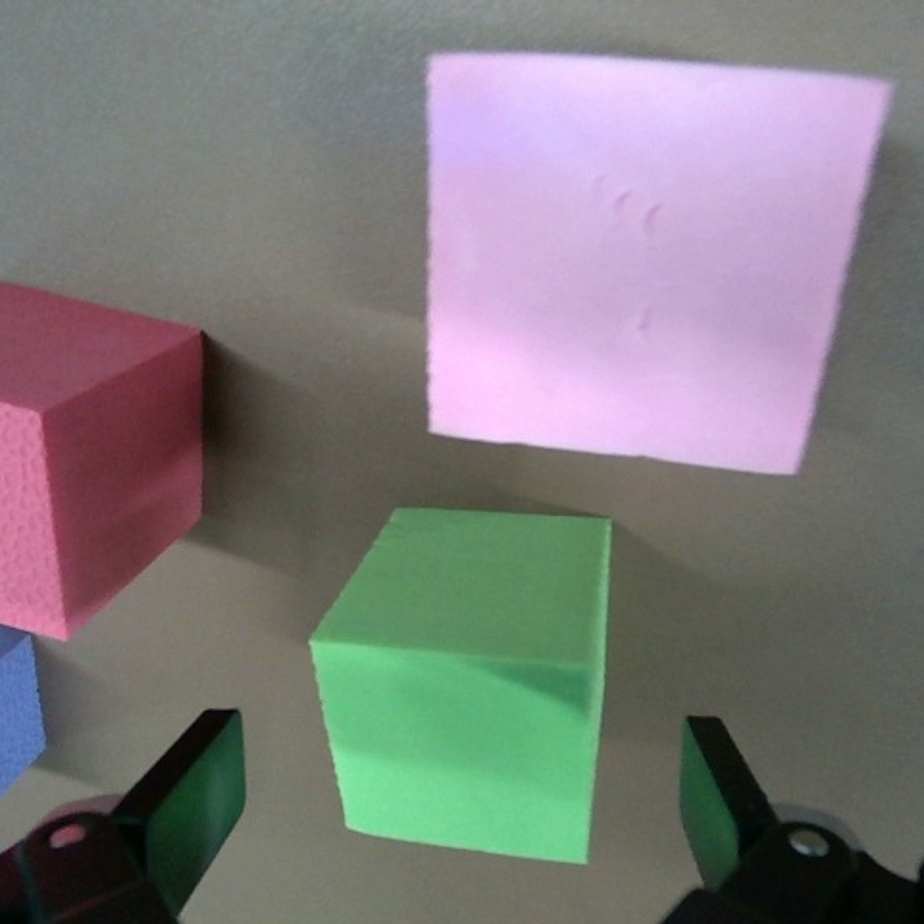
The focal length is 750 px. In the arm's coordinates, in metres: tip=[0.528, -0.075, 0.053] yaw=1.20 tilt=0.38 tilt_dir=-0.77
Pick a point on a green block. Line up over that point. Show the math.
Green block: at (466, 703)
Going straight down, the gripper lands at: (463, 752)
Gap right in the picture ≈ 0.002 m
Gap up in the picture ≈ 0.015 m
Picture right, in the arm's axes = (cos(yaw), sin(yaw)) = (cos(1.20), sin(1.20)) = (0.362, 0.932)
Picture up, in the arm's axes = (-sin(yaw), cos(yaw)) = (-0.932, 0.362)
Move = gap right × picture right + gap up × picture up = 0.002 × (0.362, 0.932) + 0.015 × (-0.932, 0.362) = (-0.013, 0.007) m
Target = tip + move = (0.528, -0.075) + (-0.013, 0.007) = (0.515, -0.068) m
Length of the move = √((-0.013)² + 0.007²) = 0.015 m
Lined up to begin with (within 0.02 m)? 0.015 < 0.02, so yes
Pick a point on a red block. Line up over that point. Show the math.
Red block: at (33, 455)
Going straight down, the gripper lands at: (463, 752)
Gap right in the picture ≈ -0.085 m
Gap up in the picture ≈ 0.068 m
Picture right, in the arm's axes = (cos(yaw), sin(yaw)) = (cos(1.20), sin(1.20)) = (0.362, 0.932)
Picture up, in the arm's axes = (-sin(yaw), cos(yaw)) = (-0.932, 0.362)
Move = gap right × picture right + gap up × picture up = -0.085 × (0.362, 0.932) + 0.068 × (-0.932, 0.362) = (-0.094, -0.055) m
Target = tip + move = (0.528, -0.075) + (-0.094, -0.055) = (0.434, -0.130) m
Length of the move = √((-0.094)² + (-0.055)²) = 0.109 m
Lined up to begin with (within 0.02 m)? 0.109 ≥ 0.02, so no
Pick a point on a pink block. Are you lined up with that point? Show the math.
Pink block: at (647, 270)
Going straight down, the gripper lands at: (463, 752)
Gap right in the picture ≈ 0.034 m
Gap up in the picture ≈ 0.106 m
Picture right, in the arm's axes = (cos(yaw), sin(yaw)) = (cos(1.20), sin(1.20)) = (0.362, 0.932)
Picture up, in the arm's axes = (-sin(yaw), cos(yaw)) = (-0.932, 0.362)
Move = gap right × picture right + gap up × picture up = 0.034 × (0.362, 0.932) + 0.106 × (-0.932, 0.362) = (-0.086, 0.070) m
Target = tip + move = (0.528, -0.075) + (-0.086, 0.070) = (0.442, -0.005) m
Length of the move = √((-0.086)² + 0.070²) = 0.111 m
Lined up (within 0.02 m)? 0.111 ≥ 0.02, so no
